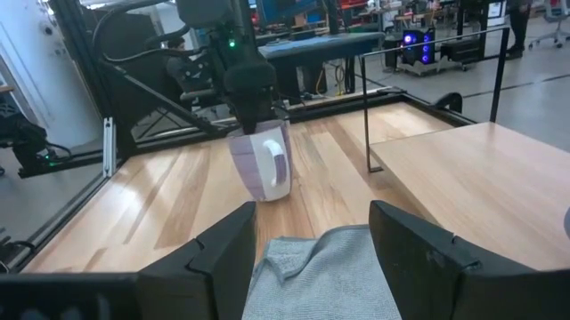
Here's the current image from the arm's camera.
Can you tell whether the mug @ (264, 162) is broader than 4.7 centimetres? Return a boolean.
true
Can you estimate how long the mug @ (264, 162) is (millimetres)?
109 millimetres
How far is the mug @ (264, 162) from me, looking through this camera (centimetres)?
38.3 centimetres
